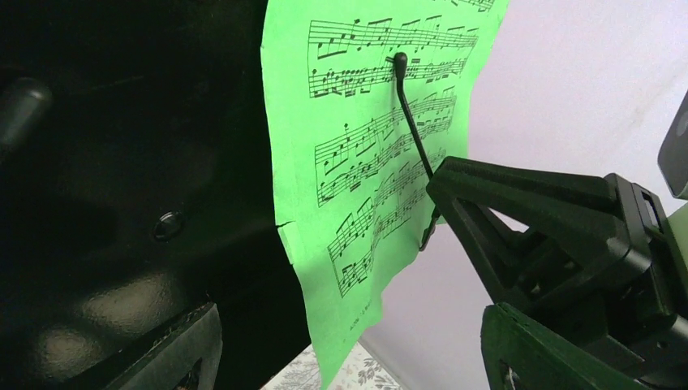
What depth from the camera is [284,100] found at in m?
0.112

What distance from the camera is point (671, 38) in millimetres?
423

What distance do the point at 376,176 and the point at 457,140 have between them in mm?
121

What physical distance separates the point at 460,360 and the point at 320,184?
648mm

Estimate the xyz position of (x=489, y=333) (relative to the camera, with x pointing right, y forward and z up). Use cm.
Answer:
(3.7, 8.9, -3.6)

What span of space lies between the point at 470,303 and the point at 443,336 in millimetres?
93

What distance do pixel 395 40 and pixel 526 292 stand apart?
0.125m

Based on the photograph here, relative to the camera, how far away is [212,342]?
91 mm

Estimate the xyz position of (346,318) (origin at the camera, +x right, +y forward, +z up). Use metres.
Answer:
(0.001, 0.184, -0.065)

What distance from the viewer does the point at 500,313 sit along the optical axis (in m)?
0.083

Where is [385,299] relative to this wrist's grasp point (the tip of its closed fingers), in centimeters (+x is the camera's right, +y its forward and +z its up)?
(8.3, 64.4, -18.7)

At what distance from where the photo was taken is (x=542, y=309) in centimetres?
15.4

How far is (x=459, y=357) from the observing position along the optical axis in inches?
25.89

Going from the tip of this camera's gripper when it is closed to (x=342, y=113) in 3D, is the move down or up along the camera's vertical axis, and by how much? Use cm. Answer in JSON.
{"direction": "up", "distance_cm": 6.5}

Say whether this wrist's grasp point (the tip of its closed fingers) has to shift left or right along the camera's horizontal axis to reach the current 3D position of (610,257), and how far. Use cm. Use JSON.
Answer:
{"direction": "right", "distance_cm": 9.8}

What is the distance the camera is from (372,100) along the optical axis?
0.491 feet

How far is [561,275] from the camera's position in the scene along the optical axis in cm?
14.7

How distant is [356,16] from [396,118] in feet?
0.201

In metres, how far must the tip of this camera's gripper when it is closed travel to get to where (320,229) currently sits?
0.056

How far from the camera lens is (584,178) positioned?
16.8 cm

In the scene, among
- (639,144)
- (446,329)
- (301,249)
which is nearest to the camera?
(301,249)

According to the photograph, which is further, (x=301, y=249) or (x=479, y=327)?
(x=479, y=327)

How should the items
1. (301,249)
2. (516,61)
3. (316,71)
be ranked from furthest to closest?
(516,61), (301,249), (316,71)

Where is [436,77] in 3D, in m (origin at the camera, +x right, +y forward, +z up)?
(0.051, 0.197, 0.065)

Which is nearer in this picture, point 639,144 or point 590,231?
point 590,231

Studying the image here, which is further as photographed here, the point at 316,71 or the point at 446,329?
the point at 446,329

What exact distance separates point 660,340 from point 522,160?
47.2 centimetres
